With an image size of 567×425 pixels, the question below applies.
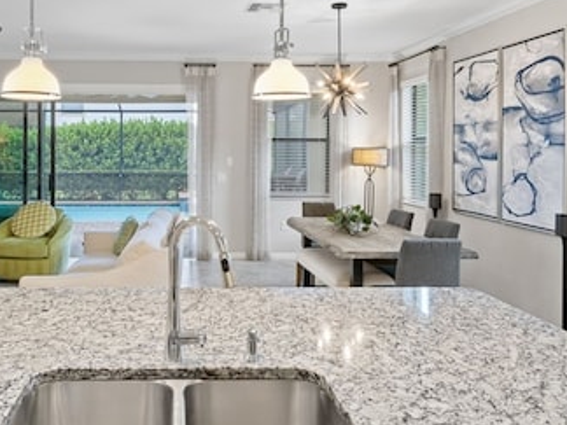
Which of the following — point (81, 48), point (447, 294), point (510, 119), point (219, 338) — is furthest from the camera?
point (81, 48)

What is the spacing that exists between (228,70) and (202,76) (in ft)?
1.20

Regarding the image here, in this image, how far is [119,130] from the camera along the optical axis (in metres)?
9.04

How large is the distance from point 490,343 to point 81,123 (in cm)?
785

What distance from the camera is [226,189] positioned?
7434 mm

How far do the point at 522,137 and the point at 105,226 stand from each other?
572 centimetres

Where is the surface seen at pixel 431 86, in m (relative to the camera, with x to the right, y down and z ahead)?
(1.51, -1.34, 6.31)

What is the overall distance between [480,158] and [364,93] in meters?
2.29

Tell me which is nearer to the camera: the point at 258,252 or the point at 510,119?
the point at 510,119

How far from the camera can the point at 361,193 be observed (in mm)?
7762

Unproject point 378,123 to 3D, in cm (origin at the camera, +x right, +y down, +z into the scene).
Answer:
(119, -117, 771)

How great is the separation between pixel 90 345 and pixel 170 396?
0.88ft

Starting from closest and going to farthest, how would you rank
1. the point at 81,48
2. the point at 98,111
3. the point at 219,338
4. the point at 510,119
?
the point at 219,338, the point at 510,119, the point at 81,48, the point at 98,111

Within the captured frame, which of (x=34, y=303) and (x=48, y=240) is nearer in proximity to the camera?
(x=34, y=303)

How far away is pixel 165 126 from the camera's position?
9.20m

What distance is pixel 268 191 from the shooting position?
7.41 m

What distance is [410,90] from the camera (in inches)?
286

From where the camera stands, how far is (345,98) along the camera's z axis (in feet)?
18.8

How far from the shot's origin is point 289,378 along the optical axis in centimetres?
137

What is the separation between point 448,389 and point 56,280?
2.41 metres

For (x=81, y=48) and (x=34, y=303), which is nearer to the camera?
(x=34, y=303)

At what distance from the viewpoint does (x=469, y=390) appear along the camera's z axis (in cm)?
130

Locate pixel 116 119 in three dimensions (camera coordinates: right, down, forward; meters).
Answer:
(-2.70, -1.49, 8.94)
